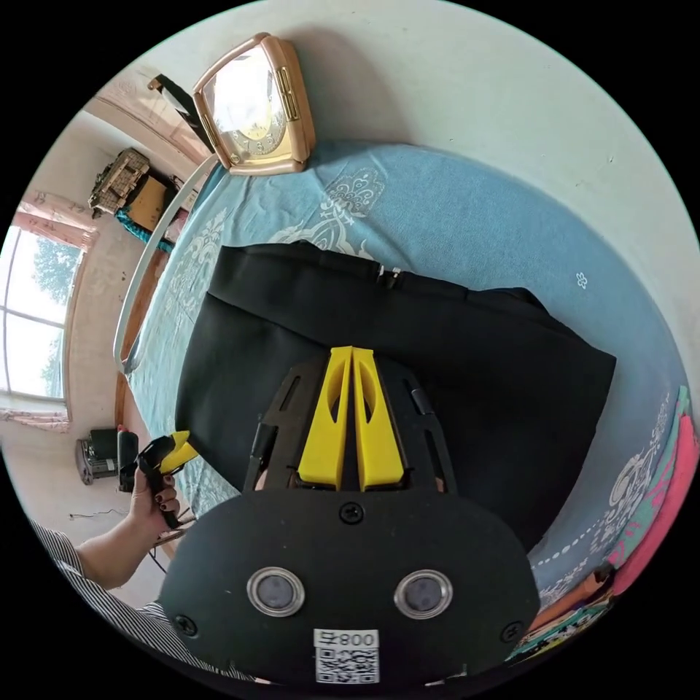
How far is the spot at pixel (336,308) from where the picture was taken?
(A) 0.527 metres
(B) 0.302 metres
B
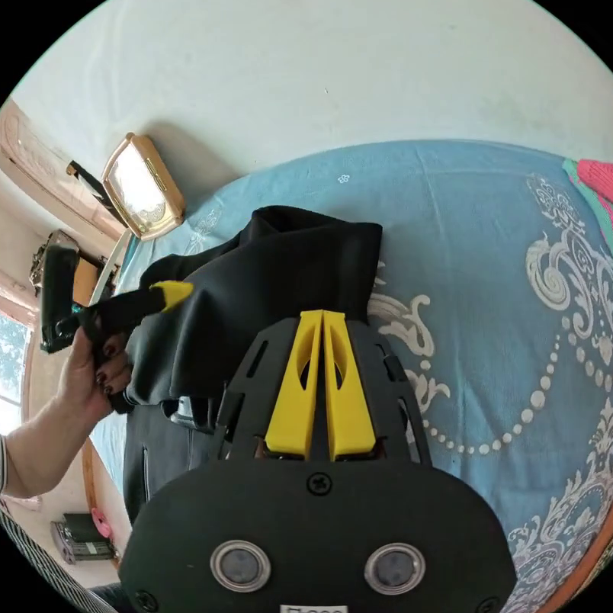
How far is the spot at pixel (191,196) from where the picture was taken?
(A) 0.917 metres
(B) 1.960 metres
A
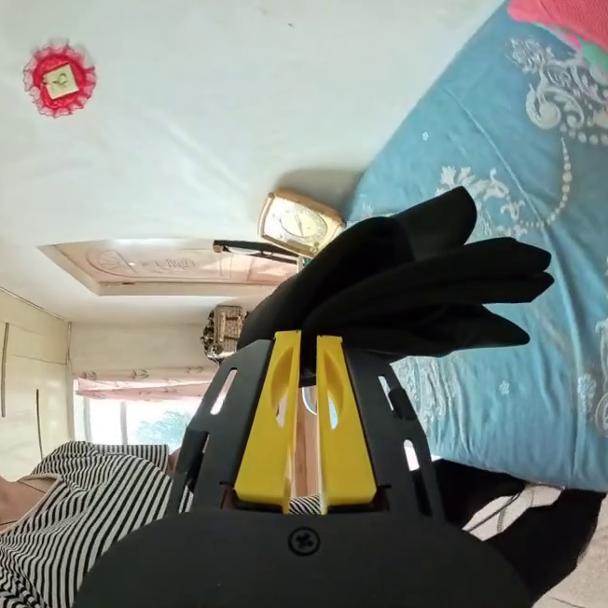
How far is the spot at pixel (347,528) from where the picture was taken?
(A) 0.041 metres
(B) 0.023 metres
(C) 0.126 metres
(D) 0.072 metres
A
